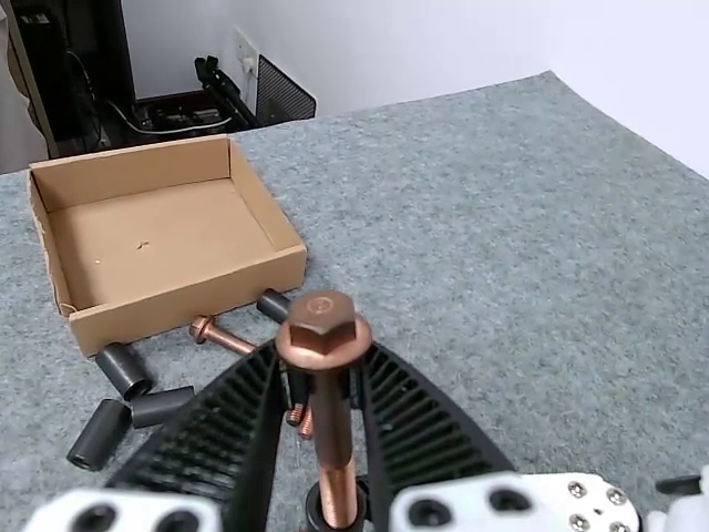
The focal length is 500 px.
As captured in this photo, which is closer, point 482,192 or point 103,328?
point 103,328

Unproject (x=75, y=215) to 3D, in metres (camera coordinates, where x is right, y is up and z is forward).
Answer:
(-0.212, 0.036, 0.404)

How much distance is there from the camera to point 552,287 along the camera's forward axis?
1.307ft

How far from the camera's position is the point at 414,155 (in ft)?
1.69

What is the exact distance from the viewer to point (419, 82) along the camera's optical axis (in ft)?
2.93

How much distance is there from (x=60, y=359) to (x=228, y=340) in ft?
0.36

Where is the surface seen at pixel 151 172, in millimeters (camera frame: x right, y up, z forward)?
(-155, 72, 412)

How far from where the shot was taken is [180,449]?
0.09 m

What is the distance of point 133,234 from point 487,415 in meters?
0.29

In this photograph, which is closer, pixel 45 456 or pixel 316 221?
pixel 45 456

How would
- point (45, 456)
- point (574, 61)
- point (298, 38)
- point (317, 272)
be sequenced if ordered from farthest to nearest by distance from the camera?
point (298, 38), point (574, 61), point (317, 272), point (45, 456)

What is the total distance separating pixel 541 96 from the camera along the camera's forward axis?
0.62 metres

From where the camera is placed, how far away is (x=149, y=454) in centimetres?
8.8

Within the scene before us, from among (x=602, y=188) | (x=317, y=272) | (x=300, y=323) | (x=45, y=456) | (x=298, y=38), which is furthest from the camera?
(x=298, y=38)

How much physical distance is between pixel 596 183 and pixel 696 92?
16.2 cm

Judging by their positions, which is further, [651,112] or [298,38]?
[298,38]

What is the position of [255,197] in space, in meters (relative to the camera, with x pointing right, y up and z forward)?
(-0.070, 0.051, 0.409)

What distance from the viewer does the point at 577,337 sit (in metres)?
0.36

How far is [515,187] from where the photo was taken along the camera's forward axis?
0.49 metres

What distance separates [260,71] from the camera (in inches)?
54.84

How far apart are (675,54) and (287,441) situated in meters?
0.56

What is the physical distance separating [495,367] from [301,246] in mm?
156

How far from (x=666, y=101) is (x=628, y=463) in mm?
435
